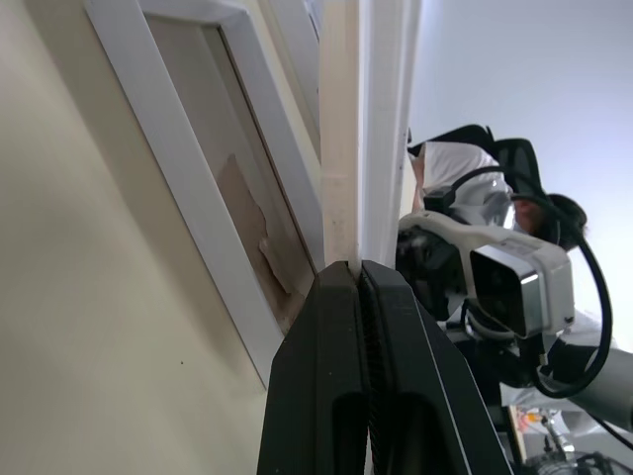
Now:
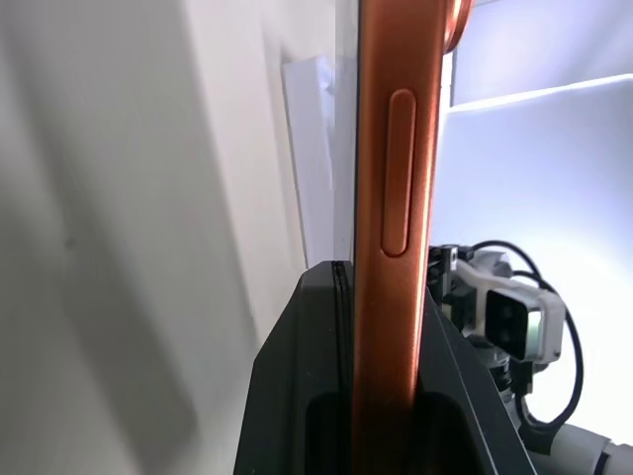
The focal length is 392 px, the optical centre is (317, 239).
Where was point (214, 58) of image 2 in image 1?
out of view
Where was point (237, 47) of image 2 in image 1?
out of view
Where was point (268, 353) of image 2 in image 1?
on the gripper
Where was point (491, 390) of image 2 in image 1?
on the gripper
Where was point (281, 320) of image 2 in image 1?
on the gripper
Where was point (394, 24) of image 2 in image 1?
moved
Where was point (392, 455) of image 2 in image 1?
on the gripper
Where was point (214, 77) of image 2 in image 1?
out of view
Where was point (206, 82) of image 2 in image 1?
out of view
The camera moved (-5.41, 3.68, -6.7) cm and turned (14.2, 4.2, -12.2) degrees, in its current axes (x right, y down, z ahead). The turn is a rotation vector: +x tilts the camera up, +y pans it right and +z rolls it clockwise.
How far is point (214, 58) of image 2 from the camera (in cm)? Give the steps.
Same point in image 1: out of view, so can't triangulate
Estimated depth ~ 16.7 cm
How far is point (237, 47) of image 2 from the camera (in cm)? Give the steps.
Same point in image 1: out of view, so can't triangulate
Estimated depth ~ 19.0 cm
